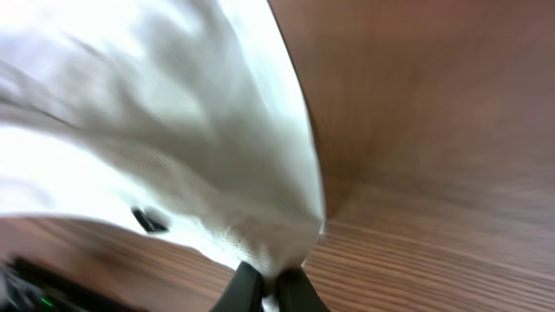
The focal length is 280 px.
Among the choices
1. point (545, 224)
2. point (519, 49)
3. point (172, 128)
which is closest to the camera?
point (519, 49)

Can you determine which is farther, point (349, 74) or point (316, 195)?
point (316, 195)

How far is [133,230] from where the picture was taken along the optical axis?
0.298 metres

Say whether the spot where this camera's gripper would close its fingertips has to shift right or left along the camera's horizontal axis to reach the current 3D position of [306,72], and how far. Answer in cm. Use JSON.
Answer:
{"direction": "right", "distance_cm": 1.8}

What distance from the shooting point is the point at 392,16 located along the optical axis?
13.4 centimetres

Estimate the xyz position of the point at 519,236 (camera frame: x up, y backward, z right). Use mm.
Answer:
(-45, -155, 136)

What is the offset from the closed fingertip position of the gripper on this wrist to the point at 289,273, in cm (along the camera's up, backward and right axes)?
(0.5, 2.4, 0.4)

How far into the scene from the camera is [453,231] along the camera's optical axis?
0.551 feet

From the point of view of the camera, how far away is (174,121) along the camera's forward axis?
20.7 centimetres

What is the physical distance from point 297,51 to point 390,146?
0.248 ft

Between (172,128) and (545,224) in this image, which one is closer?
(545,224)

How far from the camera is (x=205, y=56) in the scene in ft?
0.574

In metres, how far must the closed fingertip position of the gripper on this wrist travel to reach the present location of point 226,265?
0.188

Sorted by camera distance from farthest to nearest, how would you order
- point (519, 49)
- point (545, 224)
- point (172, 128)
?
point (172, 128), point (545, 224), point (519, 49)

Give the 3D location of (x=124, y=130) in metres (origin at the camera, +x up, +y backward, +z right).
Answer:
(0.020, -0.230, -0.123)

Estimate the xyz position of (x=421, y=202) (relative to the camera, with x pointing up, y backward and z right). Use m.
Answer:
(-0.028, -0.168, 0.088)

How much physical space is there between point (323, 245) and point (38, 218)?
0.396m

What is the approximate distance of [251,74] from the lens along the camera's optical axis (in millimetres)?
171

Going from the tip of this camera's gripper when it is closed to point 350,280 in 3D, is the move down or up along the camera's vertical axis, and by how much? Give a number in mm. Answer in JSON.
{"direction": "down", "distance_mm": 61}

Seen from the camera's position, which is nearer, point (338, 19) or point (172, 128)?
point (338, 19)

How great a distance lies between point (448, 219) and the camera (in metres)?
0.166

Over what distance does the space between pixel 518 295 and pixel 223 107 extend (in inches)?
8.57

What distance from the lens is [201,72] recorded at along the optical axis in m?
0.181

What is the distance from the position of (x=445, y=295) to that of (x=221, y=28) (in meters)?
0.225

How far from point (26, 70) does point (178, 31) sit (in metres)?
0.169

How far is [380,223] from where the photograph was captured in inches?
7.24
